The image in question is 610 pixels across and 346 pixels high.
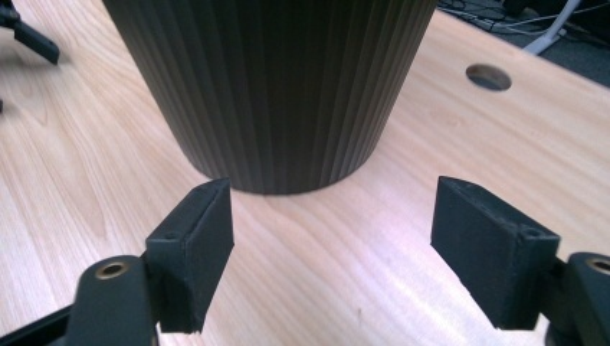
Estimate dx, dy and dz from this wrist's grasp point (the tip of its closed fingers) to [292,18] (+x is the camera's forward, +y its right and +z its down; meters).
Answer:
(0.018, -0.014, -0.072)

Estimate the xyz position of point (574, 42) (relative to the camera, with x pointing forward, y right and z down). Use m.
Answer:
(1.598, 1.390, -0.670)

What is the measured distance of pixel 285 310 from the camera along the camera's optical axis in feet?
0.65

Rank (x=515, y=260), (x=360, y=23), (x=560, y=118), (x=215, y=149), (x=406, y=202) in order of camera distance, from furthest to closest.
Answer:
(x=560, y=118), (x=406, y=202), (x=215, y=149), (x=360, y=23), (x=515, y=260)

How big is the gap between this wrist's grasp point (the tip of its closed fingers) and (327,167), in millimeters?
117

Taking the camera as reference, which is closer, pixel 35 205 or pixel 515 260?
pixel 515 260

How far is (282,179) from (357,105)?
0.249ft

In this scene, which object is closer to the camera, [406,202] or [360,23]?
[360,23]

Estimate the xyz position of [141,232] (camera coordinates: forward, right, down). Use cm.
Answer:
(22.5, -11.8, 4.3)

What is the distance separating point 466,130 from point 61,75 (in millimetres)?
416

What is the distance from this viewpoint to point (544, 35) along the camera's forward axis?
5.083 ft

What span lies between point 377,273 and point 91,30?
422mm

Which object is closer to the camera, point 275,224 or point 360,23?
point 360,23

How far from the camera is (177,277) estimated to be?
0.07m

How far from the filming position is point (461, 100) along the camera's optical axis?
323 millimetres

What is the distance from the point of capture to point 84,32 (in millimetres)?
373

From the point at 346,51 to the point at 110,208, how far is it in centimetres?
20.6

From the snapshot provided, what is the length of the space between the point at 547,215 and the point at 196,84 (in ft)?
0.90

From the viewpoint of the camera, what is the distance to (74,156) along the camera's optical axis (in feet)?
0.87

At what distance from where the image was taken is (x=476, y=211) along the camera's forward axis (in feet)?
0.26

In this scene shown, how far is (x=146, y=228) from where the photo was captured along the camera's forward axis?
0.745 feet

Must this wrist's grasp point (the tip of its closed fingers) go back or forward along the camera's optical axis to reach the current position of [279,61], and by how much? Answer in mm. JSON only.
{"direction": "forward", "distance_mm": 35}

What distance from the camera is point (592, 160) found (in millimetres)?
281

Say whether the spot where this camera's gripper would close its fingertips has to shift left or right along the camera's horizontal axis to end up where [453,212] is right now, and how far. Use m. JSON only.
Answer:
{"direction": "right", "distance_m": 0.034}

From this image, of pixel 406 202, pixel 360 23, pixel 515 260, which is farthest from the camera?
pixel 406 202

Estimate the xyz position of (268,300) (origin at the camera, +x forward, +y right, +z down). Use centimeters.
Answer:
(20.1, -2.3, 8.2)

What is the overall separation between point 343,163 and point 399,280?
9.1cm
